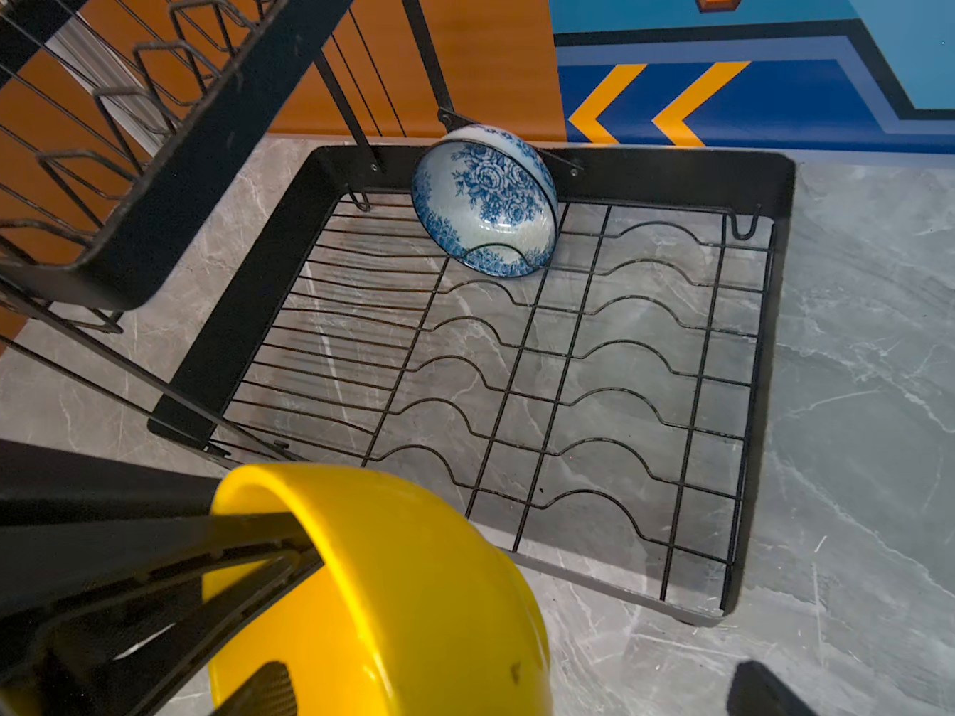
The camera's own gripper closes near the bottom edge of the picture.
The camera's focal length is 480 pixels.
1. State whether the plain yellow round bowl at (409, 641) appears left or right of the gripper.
That's left.
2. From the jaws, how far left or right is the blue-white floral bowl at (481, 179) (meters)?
That's 0.026 m to the left.
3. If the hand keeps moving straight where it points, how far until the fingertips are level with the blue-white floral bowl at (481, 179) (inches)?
Estimated 14.4 in.
